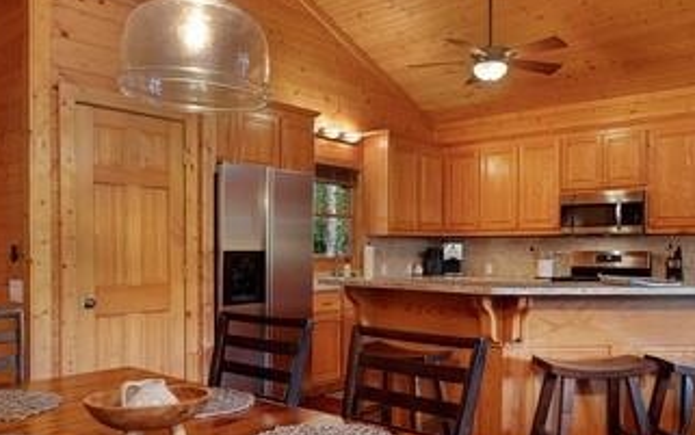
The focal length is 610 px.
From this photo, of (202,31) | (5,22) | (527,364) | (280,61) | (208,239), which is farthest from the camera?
(280,61)

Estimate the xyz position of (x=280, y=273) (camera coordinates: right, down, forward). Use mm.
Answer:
(-515, 438, 4705)

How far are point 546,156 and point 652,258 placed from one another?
4.41ft

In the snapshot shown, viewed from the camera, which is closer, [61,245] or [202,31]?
[202,31]

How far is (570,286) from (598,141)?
10.5 feet

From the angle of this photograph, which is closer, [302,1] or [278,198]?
[278,198]

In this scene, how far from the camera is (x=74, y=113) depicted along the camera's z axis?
11.8 ft

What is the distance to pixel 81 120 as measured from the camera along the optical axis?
11.9 ft

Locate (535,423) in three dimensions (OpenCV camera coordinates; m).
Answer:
(0.80, 0.88, 2.57)

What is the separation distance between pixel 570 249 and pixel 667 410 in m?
3.07

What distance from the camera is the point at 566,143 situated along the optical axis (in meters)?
5.82

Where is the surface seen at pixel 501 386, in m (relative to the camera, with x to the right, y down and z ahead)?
(0.76, 0.83, 2.98)

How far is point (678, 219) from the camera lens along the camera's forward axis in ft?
17.0

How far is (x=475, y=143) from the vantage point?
643cm

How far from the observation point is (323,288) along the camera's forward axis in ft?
17.4

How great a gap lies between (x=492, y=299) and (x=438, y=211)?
3.66 meters

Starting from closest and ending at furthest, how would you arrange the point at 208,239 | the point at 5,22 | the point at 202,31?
the point at 202,31 → the point at 5,22 → the point at 208,239

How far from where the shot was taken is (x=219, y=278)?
4326mm

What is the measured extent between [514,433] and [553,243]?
3.53 metres

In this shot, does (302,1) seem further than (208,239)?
Yes

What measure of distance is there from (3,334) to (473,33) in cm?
437

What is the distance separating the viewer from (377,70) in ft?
20.6

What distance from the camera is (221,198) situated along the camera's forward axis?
436 centimetres
